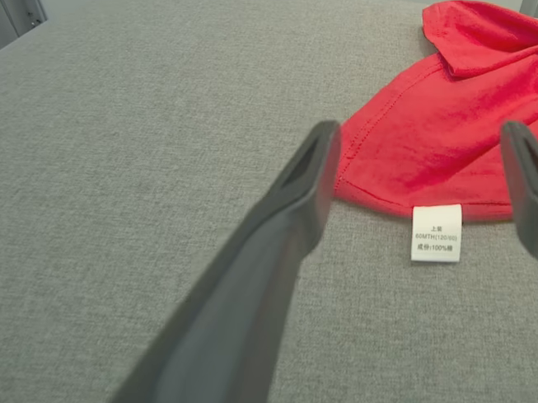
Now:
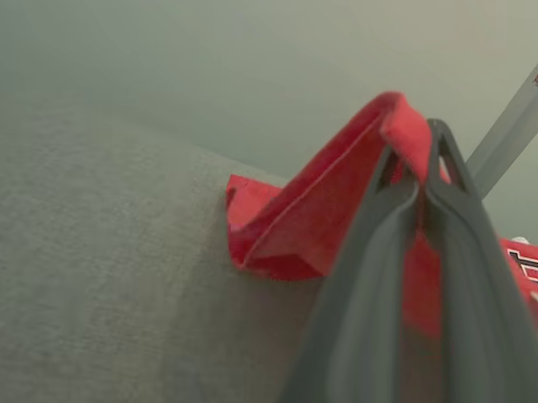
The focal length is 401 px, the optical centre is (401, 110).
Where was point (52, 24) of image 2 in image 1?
out of view
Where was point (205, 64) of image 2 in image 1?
out of view
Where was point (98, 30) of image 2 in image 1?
out of view
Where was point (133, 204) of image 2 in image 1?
out of view
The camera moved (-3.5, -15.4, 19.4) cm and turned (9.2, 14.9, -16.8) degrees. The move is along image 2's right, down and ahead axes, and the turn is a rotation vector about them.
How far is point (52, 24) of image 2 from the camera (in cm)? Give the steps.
Match in image 1: out of view, so can't triangulate
Estimated depth ≈ 49.3 cm
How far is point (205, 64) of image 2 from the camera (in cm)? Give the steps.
Match in image 1: out of view, so can't triangulate
Estimated depth ≈ 53.4 cm
